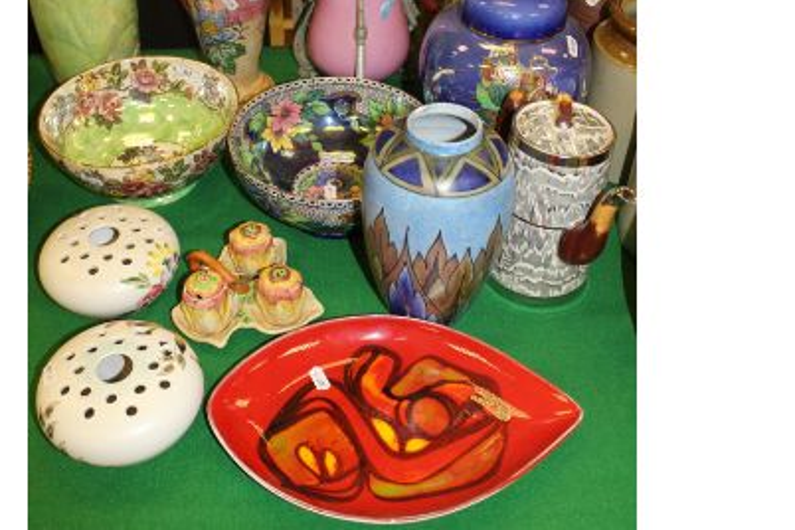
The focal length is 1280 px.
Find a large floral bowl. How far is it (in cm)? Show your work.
Position in the image: (139, 127)
Edge pixels: (40, 139), (234, 113)
Span in pixels = sqrt((234 - 40)^2 + (139 - 113)^2) = 196 px
Actual span: about 25.9 cm
Distance from the camera = focal length * actual span / span in pixels = 1280 * 25.9 / 196 = 169.1 cm
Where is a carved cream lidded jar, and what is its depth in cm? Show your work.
Position in the image: (556, 198)
Edge pixels: (540, 301), (570, 99)
Span in pixels = sqrt((570 - 540)^2 + (301 - 99)^2) = 204 px
Actual span: about 22.5 cm
Distance from the camera = focal length * actual span / span in pixels = 1280 * 22.5 / 204 = 141.2 cm
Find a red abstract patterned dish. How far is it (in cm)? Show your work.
Position in the image: (386, 418)
Edge pixels: (208, 414), (576, 422)
Span in pixels = sqrt((576 - 208)^2 + (422 - 414)^2) = 368 px
Actual span: about 39.2 cm
Distance from the camera = focal length * actual span / span in pixels = 1280 * 39.2 / 368 = 136.3 cm
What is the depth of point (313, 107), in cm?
168.9
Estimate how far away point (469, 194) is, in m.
1.331
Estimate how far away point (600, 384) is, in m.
1.427
